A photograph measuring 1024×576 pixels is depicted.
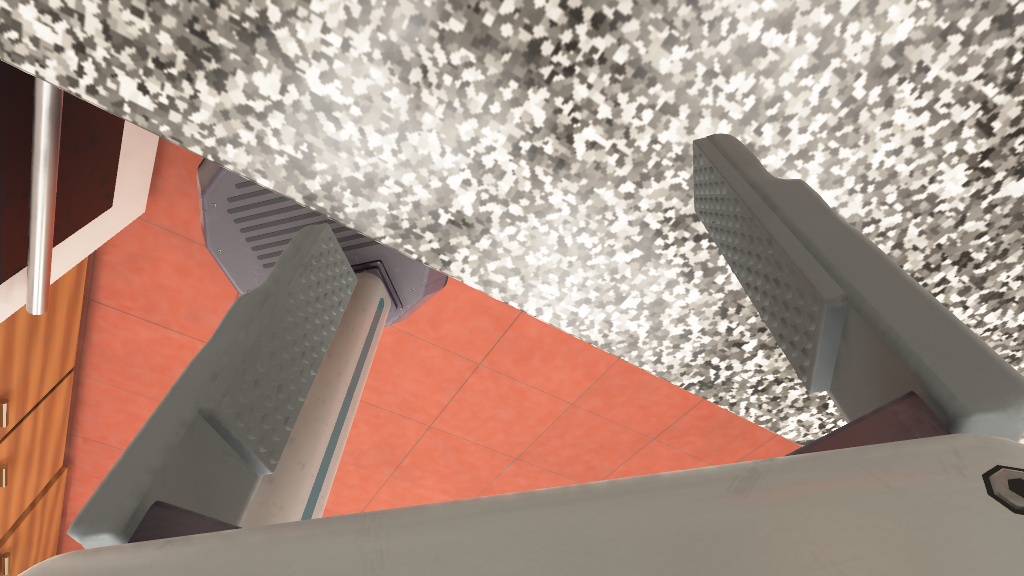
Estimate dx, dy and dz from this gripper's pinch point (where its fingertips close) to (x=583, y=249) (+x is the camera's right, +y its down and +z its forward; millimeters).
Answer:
(38, 1, 110)

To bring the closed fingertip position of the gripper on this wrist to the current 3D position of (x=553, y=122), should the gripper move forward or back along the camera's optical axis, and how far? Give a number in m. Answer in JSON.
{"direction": "forward", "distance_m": 0.072}

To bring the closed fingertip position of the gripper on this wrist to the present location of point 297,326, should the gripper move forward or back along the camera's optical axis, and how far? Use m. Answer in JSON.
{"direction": "back", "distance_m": 0.025}

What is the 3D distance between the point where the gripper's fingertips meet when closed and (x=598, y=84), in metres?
0.097

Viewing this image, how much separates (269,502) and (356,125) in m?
0.572

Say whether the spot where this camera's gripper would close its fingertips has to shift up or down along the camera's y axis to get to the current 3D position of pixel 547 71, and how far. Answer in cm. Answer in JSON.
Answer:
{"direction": "up", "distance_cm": 6.9}

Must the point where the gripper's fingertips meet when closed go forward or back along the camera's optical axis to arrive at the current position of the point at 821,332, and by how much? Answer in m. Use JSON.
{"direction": "back", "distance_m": 0.066}

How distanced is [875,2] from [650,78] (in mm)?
86

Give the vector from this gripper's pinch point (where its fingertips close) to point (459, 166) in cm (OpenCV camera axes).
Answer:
(-2.4, -3.5, 8.4)

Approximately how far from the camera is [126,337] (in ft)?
4.922

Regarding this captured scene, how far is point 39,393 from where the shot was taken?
132.9cm

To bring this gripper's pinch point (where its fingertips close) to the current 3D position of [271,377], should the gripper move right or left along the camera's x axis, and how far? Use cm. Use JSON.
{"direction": "left", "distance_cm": 5.1}

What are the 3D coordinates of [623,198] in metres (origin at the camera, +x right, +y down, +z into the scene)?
(0.054, -0.043, 0.238)

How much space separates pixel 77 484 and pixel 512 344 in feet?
6.201

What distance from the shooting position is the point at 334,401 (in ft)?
2.526

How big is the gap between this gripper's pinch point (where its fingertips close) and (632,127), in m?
0.104

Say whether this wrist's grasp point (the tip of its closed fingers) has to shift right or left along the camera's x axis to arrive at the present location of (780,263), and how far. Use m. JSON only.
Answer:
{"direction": "right", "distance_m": 0.049}

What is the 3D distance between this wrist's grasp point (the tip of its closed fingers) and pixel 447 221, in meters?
0.107

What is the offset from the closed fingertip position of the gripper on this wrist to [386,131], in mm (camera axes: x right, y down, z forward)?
(-55, -49, 75)

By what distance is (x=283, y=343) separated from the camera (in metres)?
0.114
